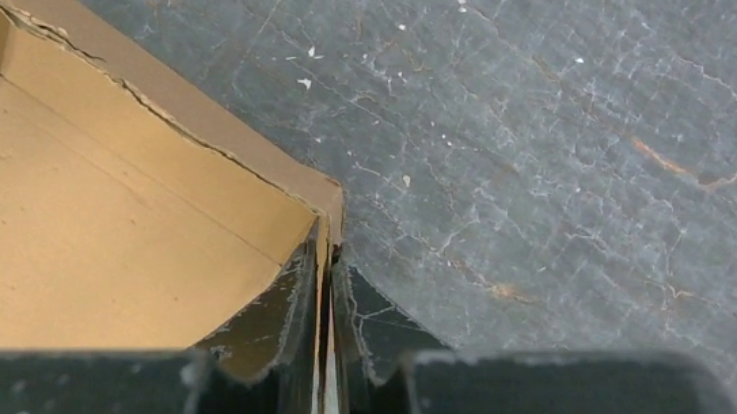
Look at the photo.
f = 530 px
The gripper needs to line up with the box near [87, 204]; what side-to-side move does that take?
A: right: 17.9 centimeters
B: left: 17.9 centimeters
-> B
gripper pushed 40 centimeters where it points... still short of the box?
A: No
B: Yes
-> A
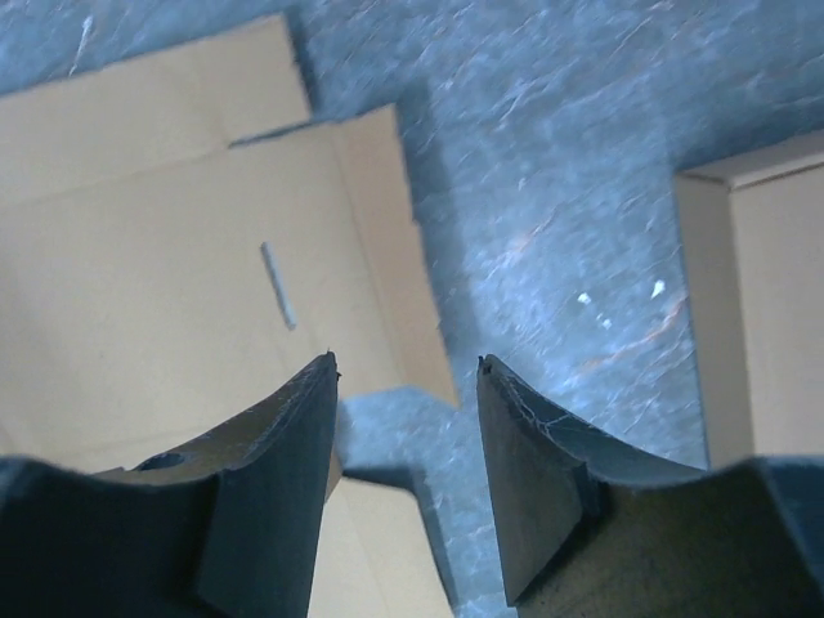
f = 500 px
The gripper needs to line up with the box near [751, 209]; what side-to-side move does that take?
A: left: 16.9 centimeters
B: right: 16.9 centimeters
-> B
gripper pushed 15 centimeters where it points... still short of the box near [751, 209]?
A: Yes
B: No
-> B
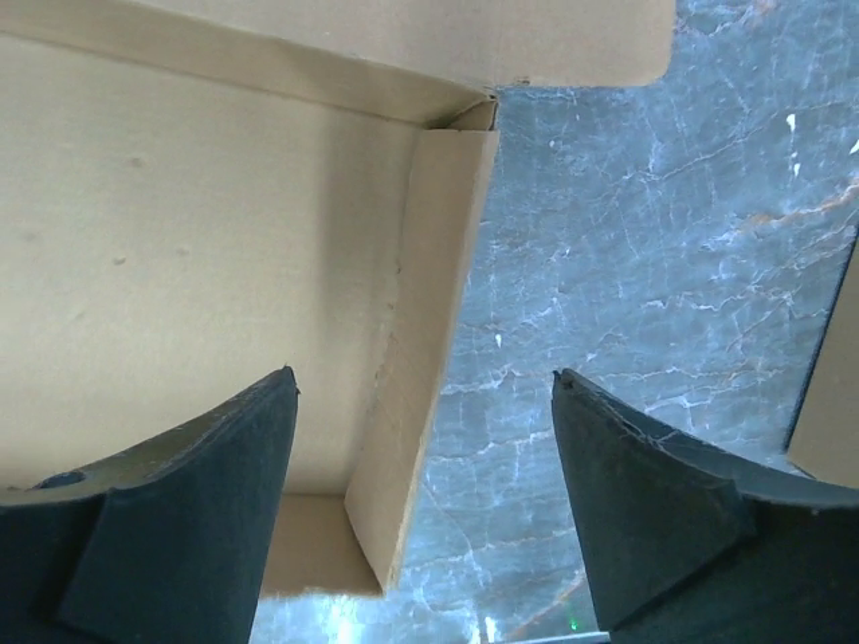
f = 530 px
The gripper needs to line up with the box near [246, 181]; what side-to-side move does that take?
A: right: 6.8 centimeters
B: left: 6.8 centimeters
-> B
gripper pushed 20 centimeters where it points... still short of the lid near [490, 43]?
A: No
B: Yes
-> A
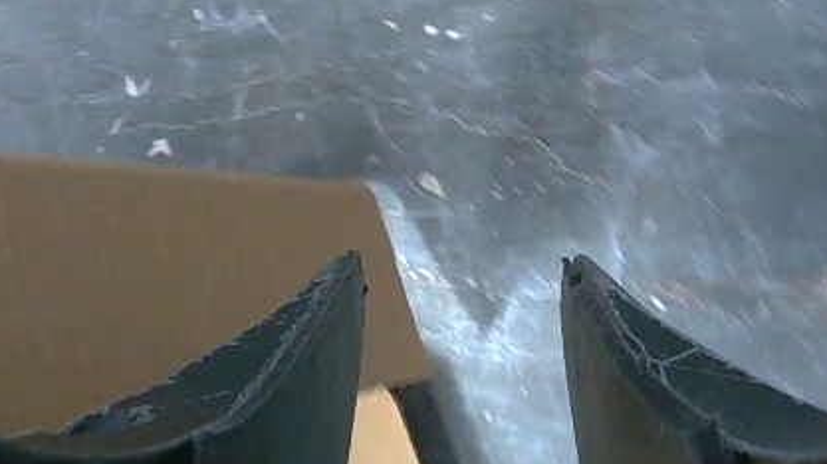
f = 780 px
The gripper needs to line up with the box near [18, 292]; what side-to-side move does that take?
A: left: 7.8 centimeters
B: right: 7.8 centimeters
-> A
